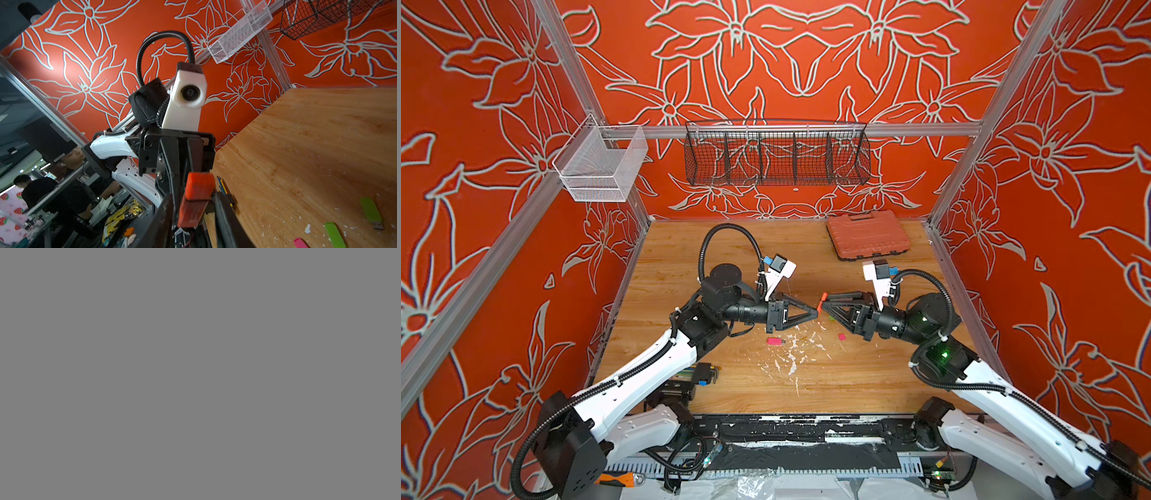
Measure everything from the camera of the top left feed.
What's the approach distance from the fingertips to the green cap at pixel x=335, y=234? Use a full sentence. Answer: The axial distance from the jaws to the green cap at pixel x=335, y=234 is 3.5 inches.
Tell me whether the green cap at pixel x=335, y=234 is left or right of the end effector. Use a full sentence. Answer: Compared with the jaws, the green cap at pixel x=335, y=234 is off to the right.
